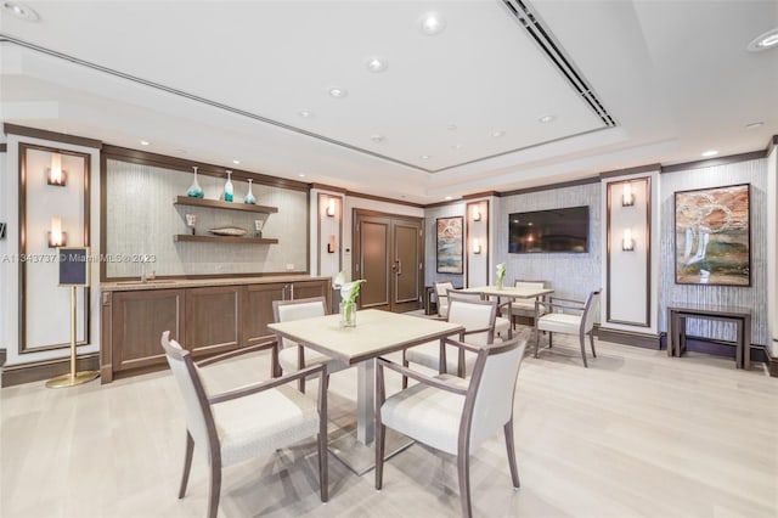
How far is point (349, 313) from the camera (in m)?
2.467
